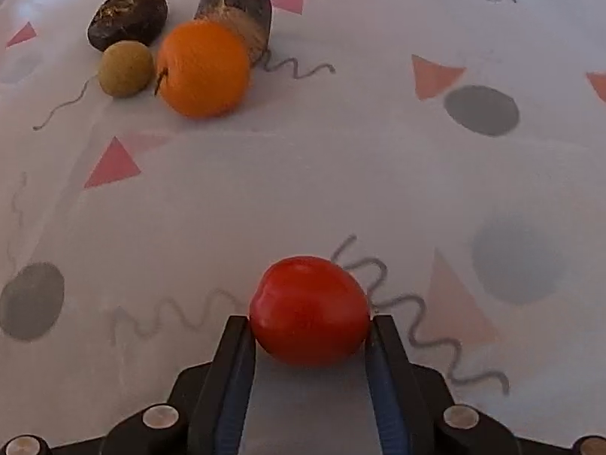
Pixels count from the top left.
Prompt: The tan round fruit seen at 128,66 — depth in mm?
Response: Around 190 millimetres

Prompt: What gripper opening do I need for the red tomato seen at 308,313 in mm?
Response: Around 30 millimetres

Prompt: The orange seen at 204,73 — depth in mm?
Response: Around 163 millimetres

